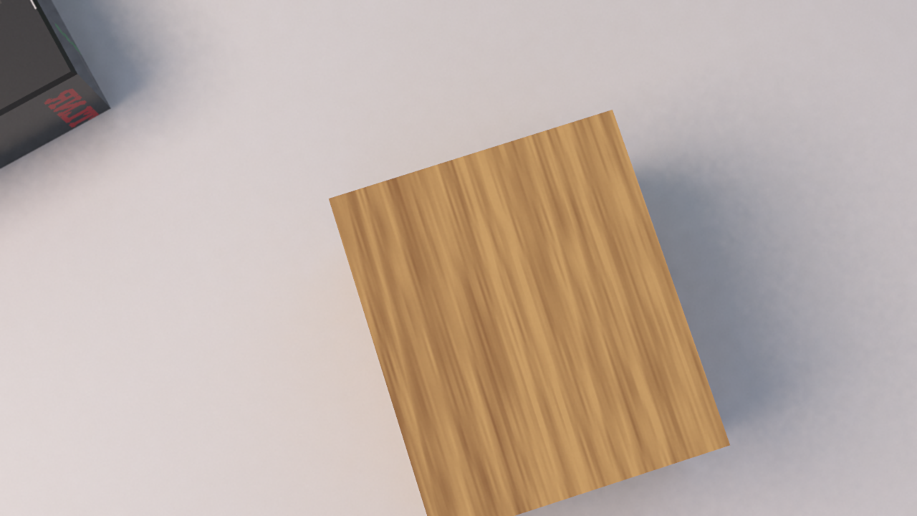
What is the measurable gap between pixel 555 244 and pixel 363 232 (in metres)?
0.032

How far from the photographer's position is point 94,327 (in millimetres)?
264

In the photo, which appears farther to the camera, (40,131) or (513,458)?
(40,131)

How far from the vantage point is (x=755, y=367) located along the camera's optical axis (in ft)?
0.859

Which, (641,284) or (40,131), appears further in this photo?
(40,131)

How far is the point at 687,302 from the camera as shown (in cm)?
26.4

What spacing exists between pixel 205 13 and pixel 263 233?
4.9 cm

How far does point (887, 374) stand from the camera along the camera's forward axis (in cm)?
26.1

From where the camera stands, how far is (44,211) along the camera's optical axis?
0.268 meters

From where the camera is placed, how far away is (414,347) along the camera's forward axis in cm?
21.8

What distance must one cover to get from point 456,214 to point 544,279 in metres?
0.019

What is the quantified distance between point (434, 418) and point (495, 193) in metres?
0.039

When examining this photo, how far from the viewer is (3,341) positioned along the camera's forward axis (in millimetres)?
263

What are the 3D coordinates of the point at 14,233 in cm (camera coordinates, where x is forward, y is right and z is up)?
(26.7, -9.1, 0.5)

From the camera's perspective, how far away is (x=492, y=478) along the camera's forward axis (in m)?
0.214

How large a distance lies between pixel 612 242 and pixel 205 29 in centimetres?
10.5

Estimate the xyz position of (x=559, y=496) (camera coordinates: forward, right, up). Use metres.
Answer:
(0.214, 0.017, -0.039)

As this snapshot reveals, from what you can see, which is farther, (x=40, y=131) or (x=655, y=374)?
(x=40, y=131)

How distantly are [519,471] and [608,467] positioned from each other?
15 millimetres

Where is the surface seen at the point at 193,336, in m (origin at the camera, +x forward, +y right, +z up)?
(0.263, -0.053, -0.016)

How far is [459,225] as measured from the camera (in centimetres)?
22.1
